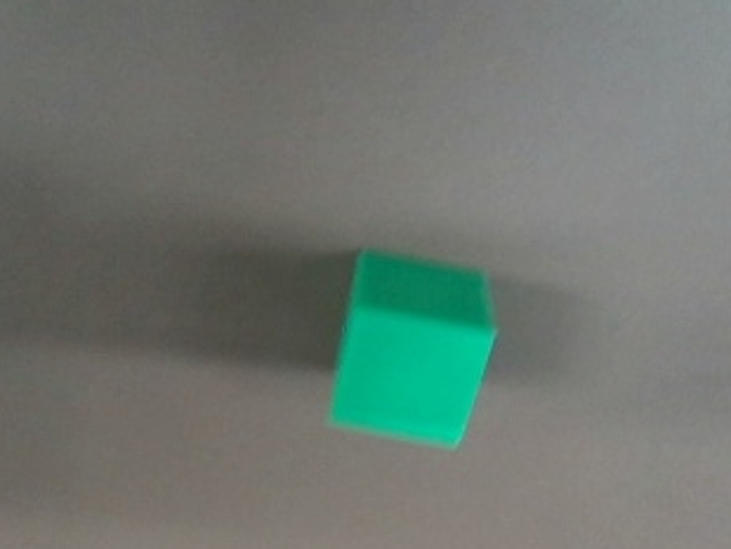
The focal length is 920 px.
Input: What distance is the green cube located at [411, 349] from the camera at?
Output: The camera is 22.9cm from the green cube located at [411, 349].
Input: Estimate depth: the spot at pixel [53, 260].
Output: Estimated at 25.4cm.
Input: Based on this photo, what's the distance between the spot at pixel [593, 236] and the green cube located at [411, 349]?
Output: Around 5.8cm.
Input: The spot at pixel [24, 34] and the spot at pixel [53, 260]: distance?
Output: It comes to 6.2cm.
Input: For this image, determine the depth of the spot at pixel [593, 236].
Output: 24.4cm, roughly.
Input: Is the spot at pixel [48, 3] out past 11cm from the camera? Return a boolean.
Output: True
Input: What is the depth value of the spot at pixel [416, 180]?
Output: Its depth is about 23.9cm.
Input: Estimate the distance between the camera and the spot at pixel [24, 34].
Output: The camera is 22.7cm from the spot at pixel [24, 34].
